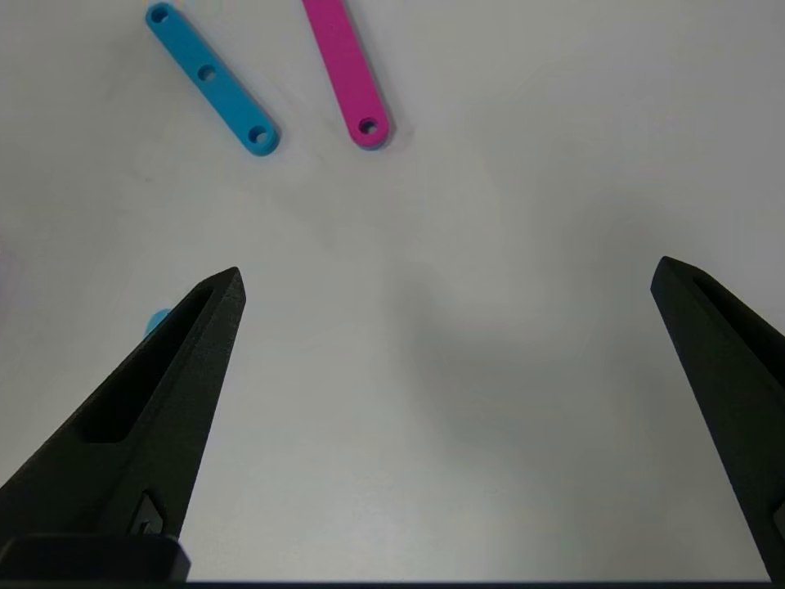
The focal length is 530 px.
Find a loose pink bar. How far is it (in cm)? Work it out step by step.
Position in the image: (348, 74)
Edges: (329, 78), (369, 63)
Size in the image = sqrt((369 - 329)**2 + (78 - 63)**2) = 43 px
Physical size ~ 2.1 cm
Depth = focal length * physical size / size in the image = 530 * 2.1 / 43 = 25.9 cm
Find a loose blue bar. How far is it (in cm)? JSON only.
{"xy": [213, 77], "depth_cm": 28.3}
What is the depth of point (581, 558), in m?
0.213
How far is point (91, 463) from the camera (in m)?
0.074
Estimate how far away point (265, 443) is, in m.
0.240
